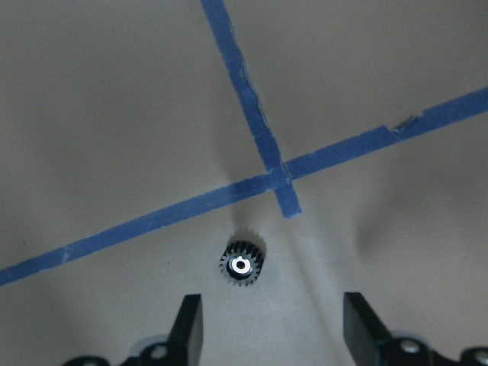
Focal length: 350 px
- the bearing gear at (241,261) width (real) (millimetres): 21
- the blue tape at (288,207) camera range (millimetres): 180
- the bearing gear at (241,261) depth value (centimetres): 19
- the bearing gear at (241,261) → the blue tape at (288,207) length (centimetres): 4
